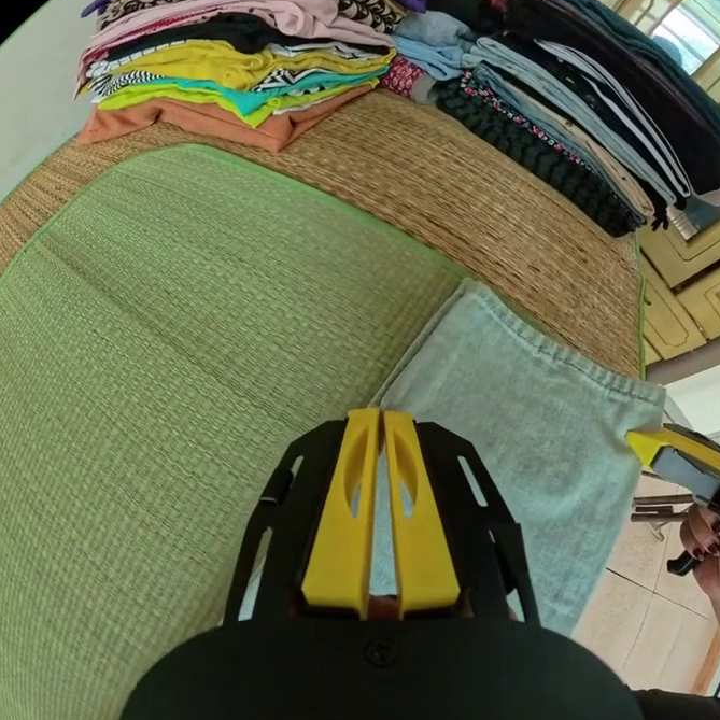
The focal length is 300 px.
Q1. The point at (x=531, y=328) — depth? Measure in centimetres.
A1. 44.6 centimetres

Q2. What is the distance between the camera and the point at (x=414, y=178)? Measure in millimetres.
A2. 590 millimetres

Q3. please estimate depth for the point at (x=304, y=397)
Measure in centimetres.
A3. 37.7 centimetres

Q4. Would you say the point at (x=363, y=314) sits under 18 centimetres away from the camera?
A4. no

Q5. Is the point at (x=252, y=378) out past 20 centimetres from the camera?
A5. yes

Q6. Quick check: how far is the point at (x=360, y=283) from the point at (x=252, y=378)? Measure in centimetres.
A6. 20.9 centimetres

